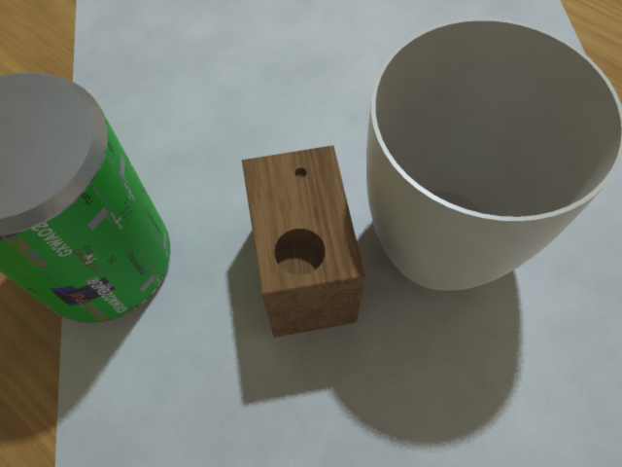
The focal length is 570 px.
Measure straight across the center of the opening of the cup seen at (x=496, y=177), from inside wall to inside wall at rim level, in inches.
3.5 inches
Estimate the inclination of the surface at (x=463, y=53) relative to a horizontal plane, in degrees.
89°
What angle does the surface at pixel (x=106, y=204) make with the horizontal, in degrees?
90°
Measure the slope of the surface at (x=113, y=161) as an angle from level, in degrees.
90°
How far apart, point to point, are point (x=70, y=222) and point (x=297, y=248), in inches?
3.8 inches
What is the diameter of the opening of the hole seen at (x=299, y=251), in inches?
0.9 inches
